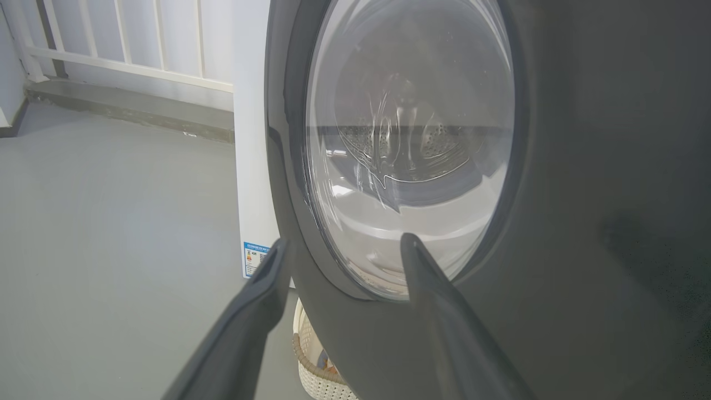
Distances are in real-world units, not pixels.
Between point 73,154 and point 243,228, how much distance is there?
894 millimetres

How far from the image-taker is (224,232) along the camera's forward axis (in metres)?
0.77

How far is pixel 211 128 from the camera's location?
1233 mm

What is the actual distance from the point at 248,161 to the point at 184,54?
3.345 ft

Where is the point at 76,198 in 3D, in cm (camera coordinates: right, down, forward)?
(-79.2, 1.1, 76.5)

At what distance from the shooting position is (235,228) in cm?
78.9

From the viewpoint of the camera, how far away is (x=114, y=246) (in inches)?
25.80

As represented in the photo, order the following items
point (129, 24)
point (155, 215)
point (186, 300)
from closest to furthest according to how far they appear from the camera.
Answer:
1. point (186, 300)
2. point (155, 215)
3. point (129, 24)

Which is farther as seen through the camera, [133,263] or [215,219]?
[215,219]

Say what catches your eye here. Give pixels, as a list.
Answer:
- glass bowl window (411, 138)

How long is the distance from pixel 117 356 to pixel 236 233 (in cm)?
36.7

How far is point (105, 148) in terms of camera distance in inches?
40.31

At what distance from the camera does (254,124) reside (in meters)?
0.44

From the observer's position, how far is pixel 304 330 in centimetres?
47.1

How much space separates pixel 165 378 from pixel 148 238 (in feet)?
1.24

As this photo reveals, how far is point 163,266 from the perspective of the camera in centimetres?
63.8

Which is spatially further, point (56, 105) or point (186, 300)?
point (56, 105)

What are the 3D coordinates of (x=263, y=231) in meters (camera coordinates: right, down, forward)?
(-0.178, 0.074, 0.547)
